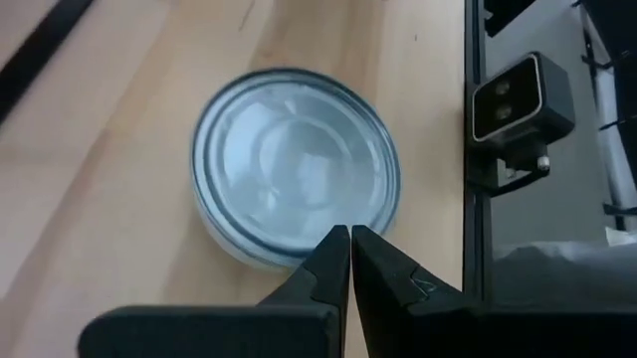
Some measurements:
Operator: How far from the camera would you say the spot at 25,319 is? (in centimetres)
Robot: roughly 10.2 cm
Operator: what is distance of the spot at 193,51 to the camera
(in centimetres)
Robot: roughly 15.5 cm
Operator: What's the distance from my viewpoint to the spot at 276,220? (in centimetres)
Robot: roughly 10.0 cm
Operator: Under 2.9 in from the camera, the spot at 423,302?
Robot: yes
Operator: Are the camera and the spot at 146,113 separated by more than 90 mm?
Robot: yes
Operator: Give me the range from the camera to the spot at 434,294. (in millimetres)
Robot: roughly 61 mm
